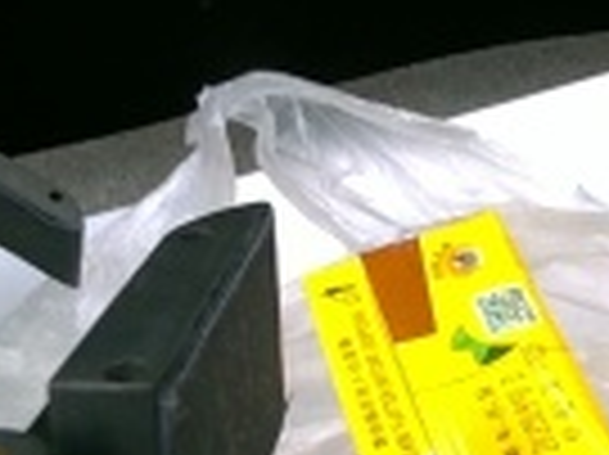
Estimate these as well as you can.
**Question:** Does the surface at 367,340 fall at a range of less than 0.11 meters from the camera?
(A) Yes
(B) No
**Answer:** B

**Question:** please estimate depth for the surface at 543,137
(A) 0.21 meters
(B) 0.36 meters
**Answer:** B

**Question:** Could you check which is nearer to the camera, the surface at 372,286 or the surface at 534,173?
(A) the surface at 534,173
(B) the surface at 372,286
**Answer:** B

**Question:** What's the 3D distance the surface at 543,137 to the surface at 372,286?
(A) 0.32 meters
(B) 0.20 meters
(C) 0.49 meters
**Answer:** B

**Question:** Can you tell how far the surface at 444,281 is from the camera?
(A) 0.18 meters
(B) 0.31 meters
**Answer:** A

